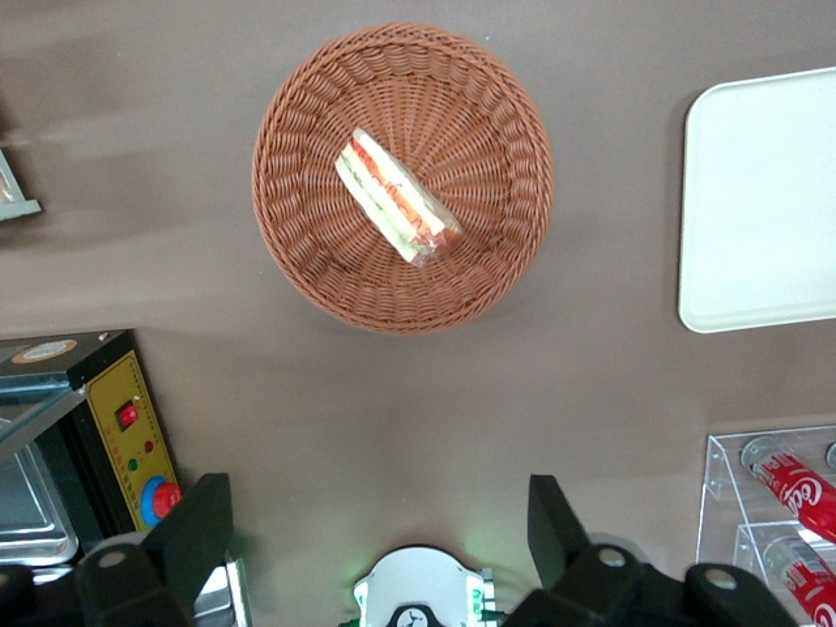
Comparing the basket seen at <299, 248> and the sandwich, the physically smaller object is the sandwich.
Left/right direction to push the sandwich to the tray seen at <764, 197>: right.
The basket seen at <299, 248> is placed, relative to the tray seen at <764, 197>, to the left in this shot.
